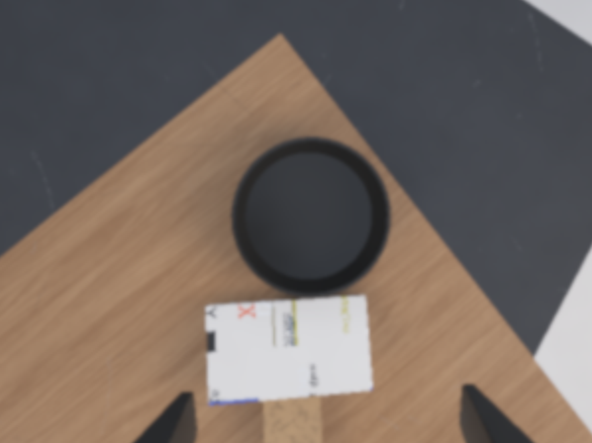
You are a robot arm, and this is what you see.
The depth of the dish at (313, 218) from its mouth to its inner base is 2.0 cm.
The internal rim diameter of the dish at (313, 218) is 11.5 cm.
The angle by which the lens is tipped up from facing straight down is 7°.
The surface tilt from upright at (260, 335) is 77°.
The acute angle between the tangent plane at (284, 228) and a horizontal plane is 0°.
